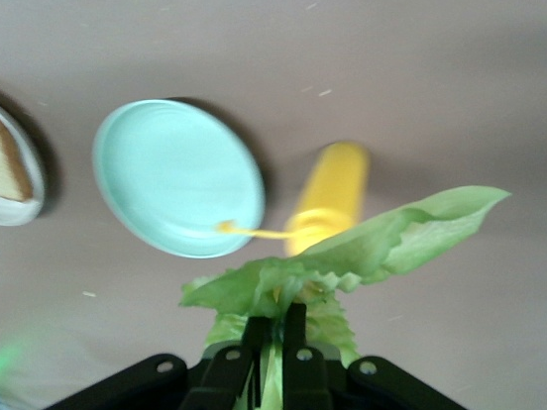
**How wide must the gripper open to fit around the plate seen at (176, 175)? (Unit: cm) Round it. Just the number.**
20

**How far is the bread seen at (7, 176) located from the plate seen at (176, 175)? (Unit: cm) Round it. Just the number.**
23

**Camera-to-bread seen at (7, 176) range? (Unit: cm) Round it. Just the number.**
48

